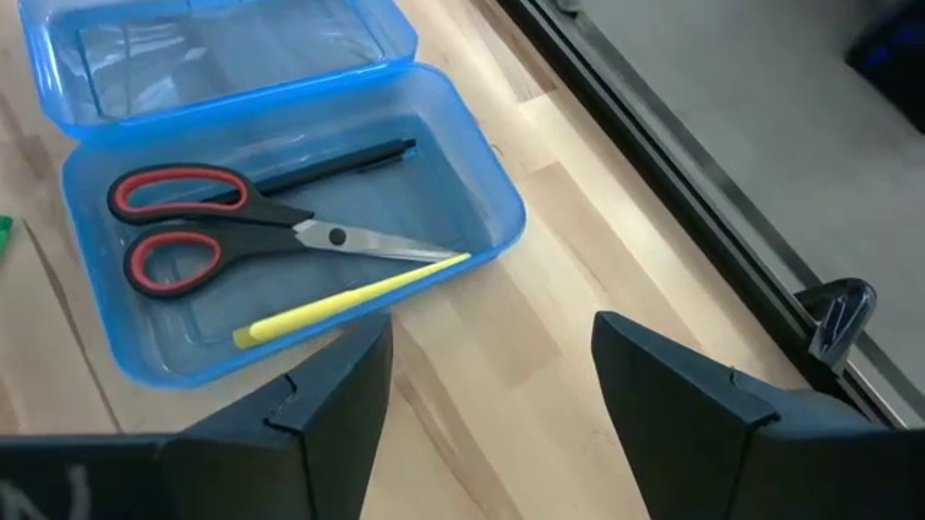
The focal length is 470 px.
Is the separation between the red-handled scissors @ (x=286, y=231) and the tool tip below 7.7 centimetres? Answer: No.
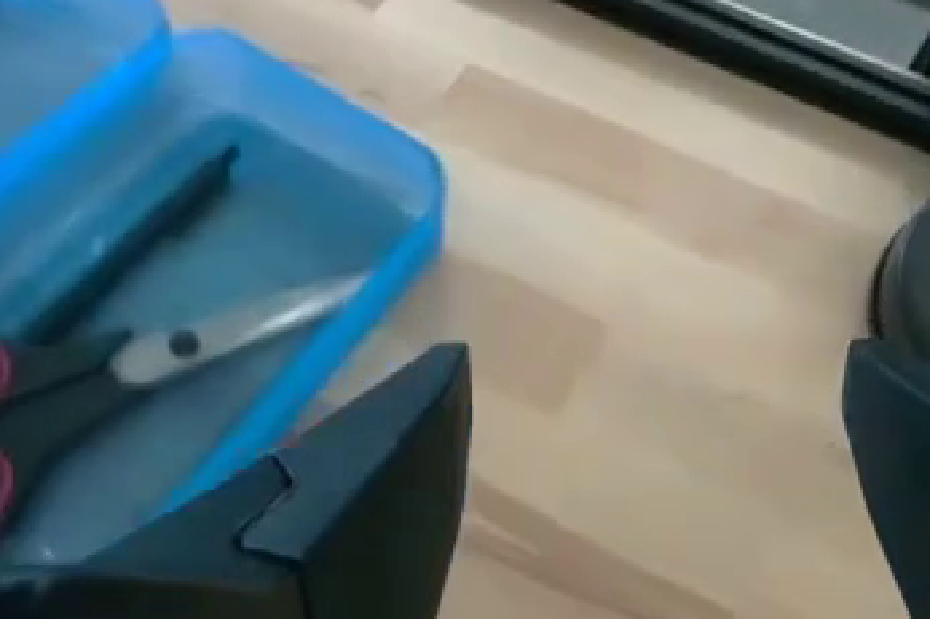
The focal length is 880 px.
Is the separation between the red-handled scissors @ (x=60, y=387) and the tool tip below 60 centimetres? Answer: Yes.
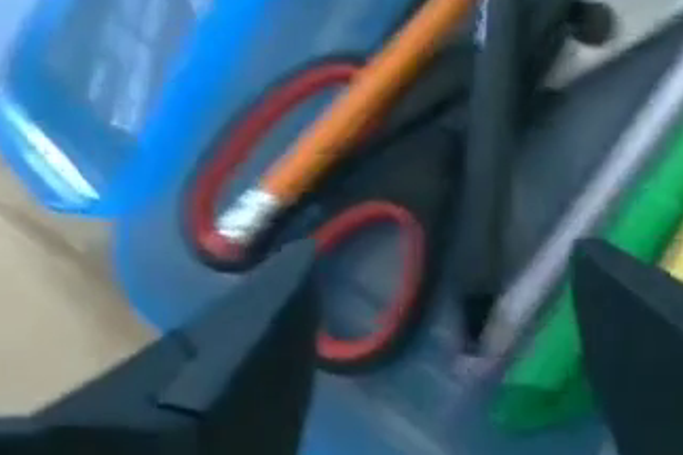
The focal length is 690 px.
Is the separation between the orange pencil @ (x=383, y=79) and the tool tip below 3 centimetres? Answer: No.
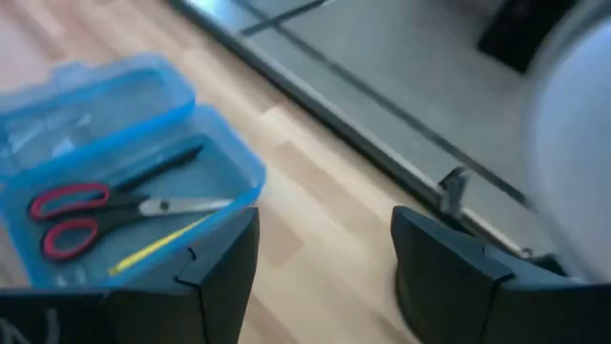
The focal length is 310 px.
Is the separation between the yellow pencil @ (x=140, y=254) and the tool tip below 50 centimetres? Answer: Yes.
